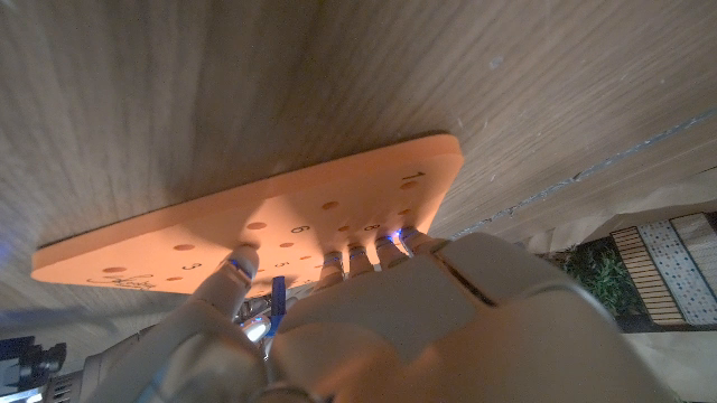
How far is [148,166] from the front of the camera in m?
0.08

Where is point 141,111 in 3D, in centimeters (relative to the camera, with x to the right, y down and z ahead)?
(-5.6, -2.4, 6.6)

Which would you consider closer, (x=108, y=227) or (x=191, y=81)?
(x=191, y=81)

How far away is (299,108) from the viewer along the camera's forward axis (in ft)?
0.25

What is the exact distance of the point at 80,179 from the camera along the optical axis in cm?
8.1

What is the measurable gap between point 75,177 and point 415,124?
0.365 feet

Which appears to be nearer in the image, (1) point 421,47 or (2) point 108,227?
(1) point 421,47

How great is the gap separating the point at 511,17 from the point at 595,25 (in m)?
0.03

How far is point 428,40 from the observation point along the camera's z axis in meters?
0.07

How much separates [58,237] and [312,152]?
105 mm

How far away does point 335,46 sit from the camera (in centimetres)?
6.1

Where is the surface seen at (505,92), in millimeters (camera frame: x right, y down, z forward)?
(53, -37, 87)

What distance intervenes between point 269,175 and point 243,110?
22mm

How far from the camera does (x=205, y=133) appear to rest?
7.6 centimetres

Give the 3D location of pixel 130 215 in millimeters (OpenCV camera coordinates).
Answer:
(-81, 2, 91)

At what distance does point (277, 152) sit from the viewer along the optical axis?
88mm

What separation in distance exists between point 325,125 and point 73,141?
0.07 m

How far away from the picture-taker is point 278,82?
6.7 cm

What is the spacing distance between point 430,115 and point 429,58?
0.066 ft

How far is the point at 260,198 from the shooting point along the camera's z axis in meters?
0.09
